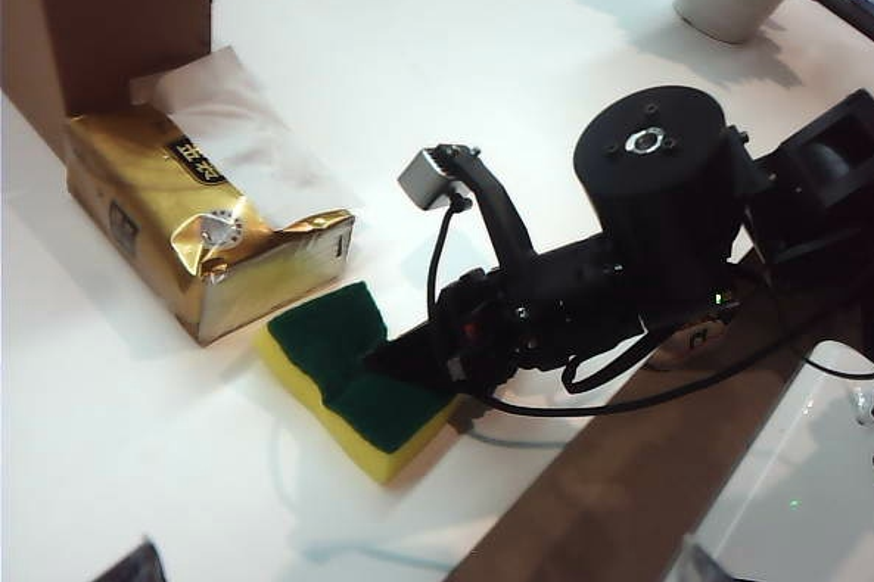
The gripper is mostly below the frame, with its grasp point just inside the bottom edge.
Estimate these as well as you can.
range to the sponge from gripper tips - 25.7 cm
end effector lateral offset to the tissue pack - 13.9 cm to the left
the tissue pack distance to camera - 34.3 cm
